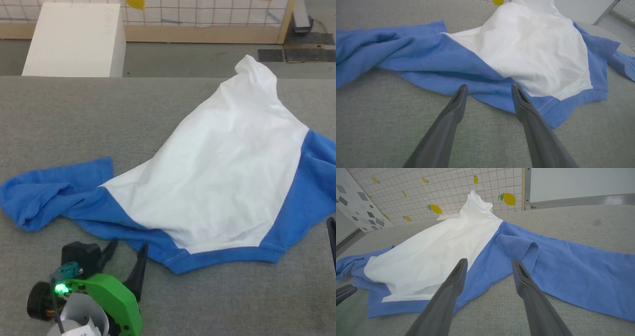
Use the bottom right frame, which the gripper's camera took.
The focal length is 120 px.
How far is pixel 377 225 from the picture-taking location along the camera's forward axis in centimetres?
119.0

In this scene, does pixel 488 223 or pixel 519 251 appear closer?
pixel 519 251

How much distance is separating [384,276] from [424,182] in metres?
0.827

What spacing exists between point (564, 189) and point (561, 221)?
82.0 cm

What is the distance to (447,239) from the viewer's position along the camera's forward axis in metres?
0.274

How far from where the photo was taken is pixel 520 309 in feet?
0.503

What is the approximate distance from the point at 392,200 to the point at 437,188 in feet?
1.480

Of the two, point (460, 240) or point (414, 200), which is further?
point (414, 200)

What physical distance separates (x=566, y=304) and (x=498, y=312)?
0.088 metres

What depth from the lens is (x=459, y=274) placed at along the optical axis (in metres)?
0.089

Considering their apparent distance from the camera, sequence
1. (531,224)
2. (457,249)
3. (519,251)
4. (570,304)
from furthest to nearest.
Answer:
(531,224) → (457,249) → (519,251) → (570,304)

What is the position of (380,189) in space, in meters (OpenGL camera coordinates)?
(-0.845, 0.500, -0.880)

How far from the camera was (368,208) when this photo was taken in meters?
1.024

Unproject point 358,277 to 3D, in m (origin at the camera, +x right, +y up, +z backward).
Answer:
(-0.285, -0.059, -0.244)

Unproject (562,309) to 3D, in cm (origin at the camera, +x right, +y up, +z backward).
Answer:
(9.6, -7.3, -14.3)

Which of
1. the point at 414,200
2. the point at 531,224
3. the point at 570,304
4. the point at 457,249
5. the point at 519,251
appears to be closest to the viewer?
the point at 570,304

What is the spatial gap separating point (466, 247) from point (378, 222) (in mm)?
1432

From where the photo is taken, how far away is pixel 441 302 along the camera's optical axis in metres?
0.067

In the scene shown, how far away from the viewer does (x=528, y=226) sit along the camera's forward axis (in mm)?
278

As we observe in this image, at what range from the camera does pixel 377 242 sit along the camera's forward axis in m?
0.400

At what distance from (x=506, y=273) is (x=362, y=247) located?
1.712ft

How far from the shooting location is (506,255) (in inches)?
8.26
